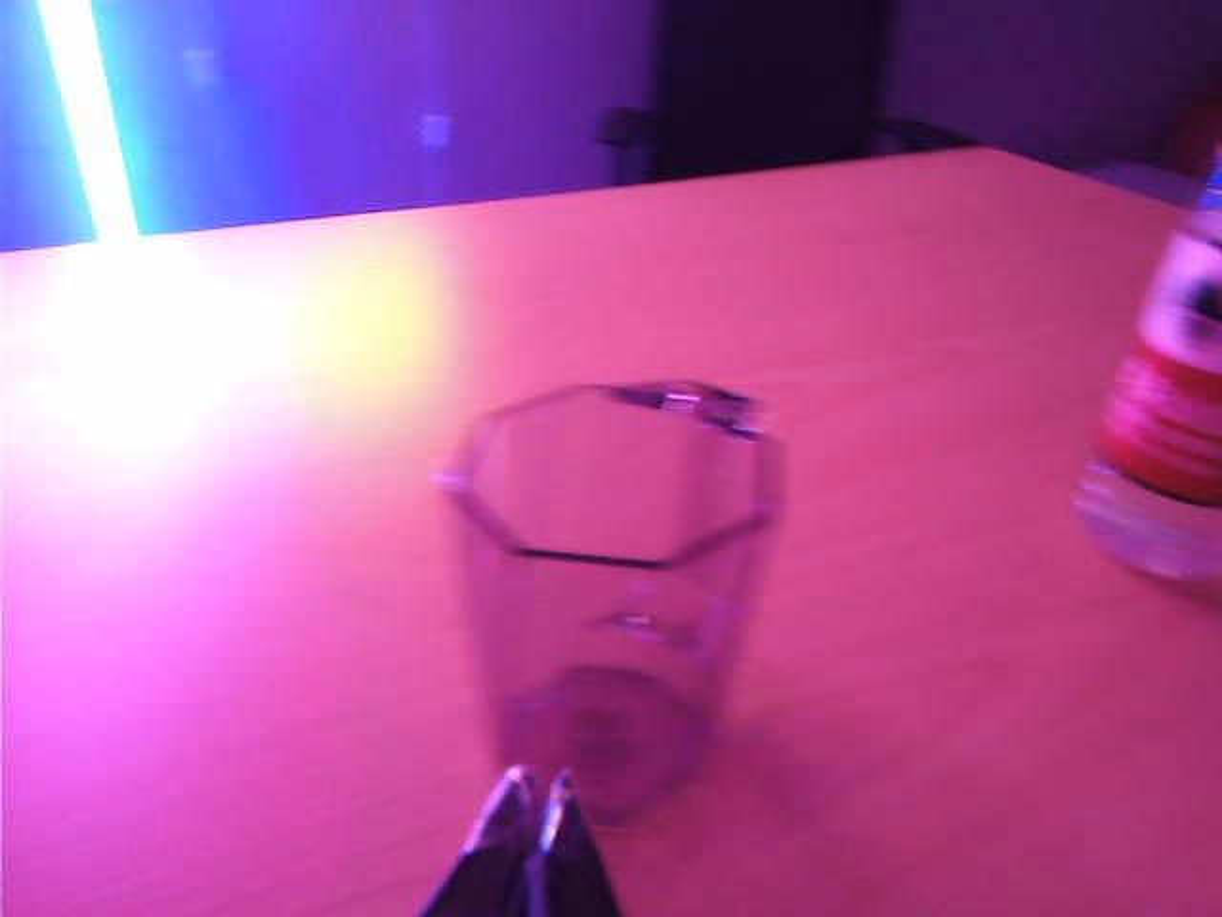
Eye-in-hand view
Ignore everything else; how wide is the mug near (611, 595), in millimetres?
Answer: 73 millimetres
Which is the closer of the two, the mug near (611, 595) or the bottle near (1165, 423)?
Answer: the mug
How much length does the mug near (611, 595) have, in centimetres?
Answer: 11.7 centimetres
